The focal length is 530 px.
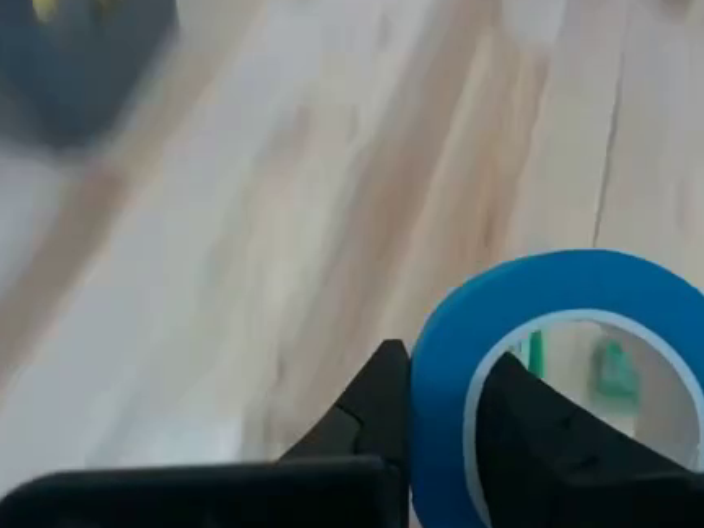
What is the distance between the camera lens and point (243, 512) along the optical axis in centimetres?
3.6

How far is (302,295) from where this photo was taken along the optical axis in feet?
0.793

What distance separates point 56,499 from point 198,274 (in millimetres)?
213

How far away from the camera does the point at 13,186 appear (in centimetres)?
26.0

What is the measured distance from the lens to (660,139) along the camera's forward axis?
29.7 cm

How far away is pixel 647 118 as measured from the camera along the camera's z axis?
0.304 meters

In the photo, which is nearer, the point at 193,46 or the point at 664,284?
the point at 664,284

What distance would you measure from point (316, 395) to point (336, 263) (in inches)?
2.46

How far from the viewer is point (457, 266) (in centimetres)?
25.3

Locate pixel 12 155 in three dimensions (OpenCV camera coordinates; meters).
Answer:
(-0.161, -0.052, 0.267)

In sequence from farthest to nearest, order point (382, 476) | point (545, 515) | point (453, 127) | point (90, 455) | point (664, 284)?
point (453, 127), point (90, 455), point (664, 284), point (545, 515), point (382, 476)

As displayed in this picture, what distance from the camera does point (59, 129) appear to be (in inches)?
10.18

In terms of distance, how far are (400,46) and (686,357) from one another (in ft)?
0.916

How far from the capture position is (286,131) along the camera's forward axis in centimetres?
28.4

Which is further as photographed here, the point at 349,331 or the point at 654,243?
the point at 654,243

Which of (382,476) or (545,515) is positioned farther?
(545,515)

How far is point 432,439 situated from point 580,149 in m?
0.255

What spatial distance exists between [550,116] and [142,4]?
223 mm

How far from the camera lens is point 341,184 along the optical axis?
271mm

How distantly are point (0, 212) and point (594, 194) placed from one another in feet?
0.956

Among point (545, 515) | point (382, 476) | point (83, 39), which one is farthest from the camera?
point (83, 39)

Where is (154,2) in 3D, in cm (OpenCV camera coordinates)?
(-10.0, -13.3, 27.9)

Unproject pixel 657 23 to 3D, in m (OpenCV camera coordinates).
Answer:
(0.210, -0.166, 0.344)
